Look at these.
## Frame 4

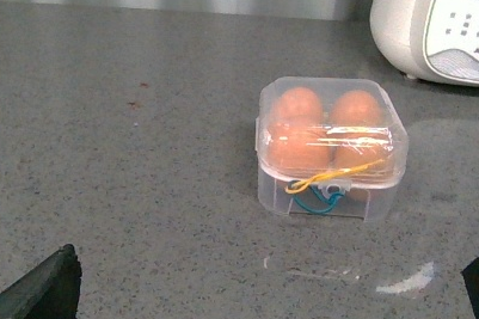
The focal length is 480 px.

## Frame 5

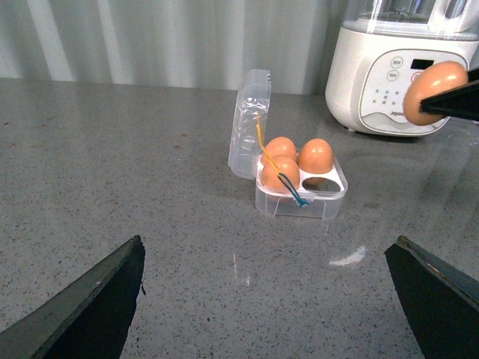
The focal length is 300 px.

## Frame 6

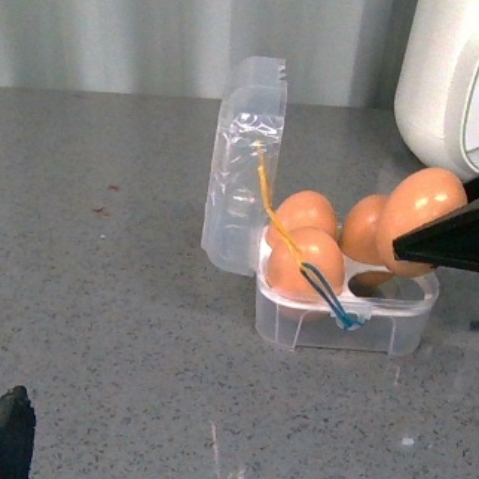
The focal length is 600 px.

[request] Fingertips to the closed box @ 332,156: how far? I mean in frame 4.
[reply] Around 216 millimetres.
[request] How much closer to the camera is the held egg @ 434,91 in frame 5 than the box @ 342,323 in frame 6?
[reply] 58 millimetres.
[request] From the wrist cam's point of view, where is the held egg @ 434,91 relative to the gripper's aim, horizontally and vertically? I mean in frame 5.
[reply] Right: 153 millimetres / up: 13 millimetres.
